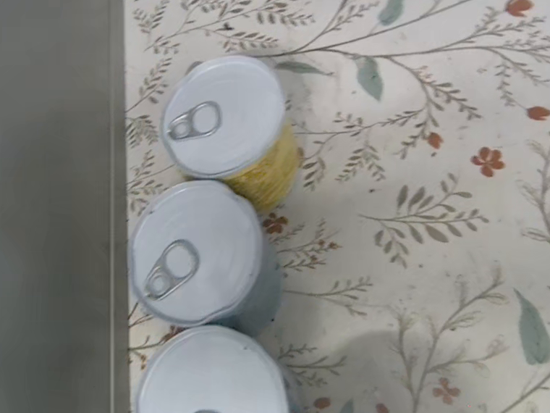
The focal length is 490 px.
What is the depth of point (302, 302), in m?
0.290
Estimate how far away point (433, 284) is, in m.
0.269
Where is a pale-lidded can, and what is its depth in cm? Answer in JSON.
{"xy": [226, 129], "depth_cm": 27.8}
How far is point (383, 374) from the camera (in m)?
0.262
